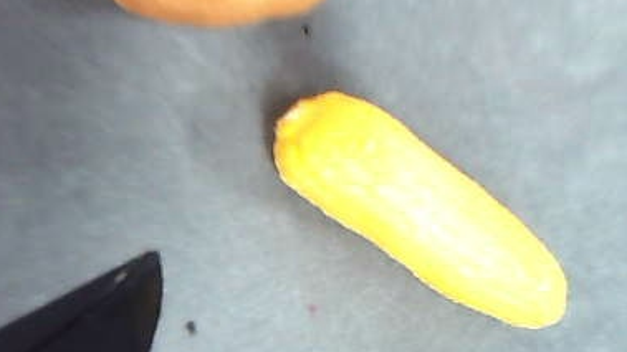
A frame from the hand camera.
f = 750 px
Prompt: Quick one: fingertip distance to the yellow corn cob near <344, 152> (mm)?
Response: 125

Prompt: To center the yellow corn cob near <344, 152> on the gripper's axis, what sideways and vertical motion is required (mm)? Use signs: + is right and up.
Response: [-25, -28]

